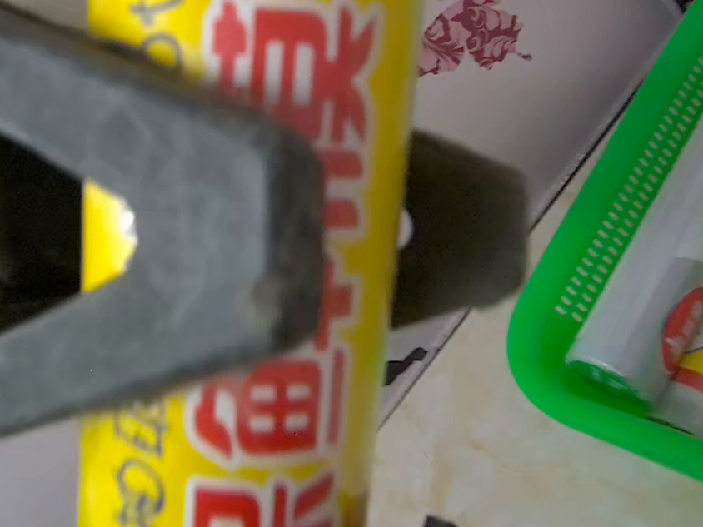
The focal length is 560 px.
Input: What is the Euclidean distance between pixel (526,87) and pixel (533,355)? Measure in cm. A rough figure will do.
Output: 35
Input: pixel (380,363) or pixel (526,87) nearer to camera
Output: pixel (380,363)
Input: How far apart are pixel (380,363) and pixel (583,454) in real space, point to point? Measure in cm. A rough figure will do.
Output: 40
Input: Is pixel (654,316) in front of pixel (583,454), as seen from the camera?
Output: yes
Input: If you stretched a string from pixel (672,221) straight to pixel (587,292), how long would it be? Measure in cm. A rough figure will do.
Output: 6
